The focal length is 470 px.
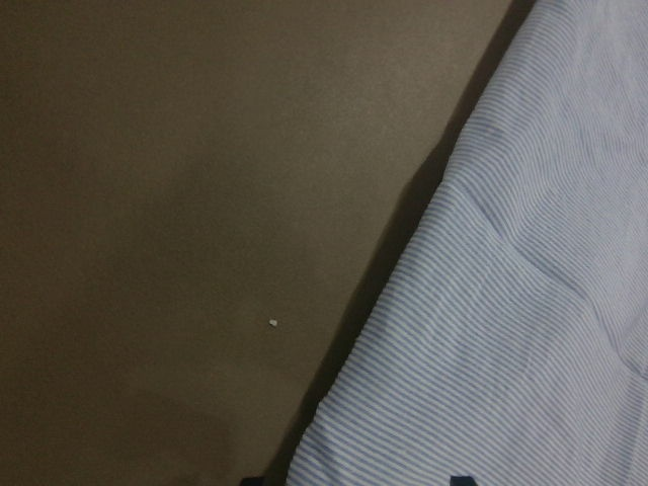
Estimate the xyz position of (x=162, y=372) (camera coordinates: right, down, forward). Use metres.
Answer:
(-0.050, 0.039, 0.144)

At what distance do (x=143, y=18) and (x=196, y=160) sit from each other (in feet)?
0.138

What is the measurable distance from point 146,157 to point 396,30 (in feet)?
0.361

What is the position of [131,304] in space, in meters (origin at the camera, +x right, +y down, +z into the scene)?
(-0.057, 0.017, 0.138)

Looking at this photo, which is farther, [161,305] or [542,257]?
[542,257]

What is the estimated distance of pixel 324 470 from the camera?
6.61 inches

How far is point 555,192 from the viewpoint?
9.12 inches

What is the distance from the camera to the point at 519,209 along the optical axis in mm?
216

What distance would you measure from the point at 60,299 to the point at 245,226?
2.26 inches

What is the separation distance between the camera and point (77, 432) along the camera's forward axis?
0.433 ft

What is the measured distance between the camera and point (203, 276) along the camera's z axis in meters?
0.149

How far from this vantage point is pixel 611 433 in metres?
0.268

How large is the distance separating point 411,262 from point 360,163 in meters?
0.044

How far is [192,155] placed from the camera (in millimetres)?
144

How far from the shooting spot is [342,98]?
0.173 m

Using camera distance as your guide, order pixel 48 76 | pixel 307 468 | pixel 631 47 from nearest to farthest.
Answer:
pixel 48 76 → pixel 307 468 → pixel 631 47

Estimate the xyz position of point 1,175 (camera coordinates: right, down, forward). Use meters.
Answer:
(-0.082, -0.018, 0.119)

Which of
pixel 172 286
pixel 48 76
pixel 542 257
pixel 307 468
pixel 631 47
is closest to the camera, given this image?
pixel 48 76

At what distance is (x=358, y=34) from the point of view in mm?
175

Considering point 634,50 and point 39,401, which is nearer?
point 39,401

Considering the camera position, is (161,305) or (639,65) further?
(639,65)

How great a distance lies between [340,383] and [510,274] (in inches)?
3.81

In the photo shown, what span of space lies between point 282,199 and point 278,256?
20mm
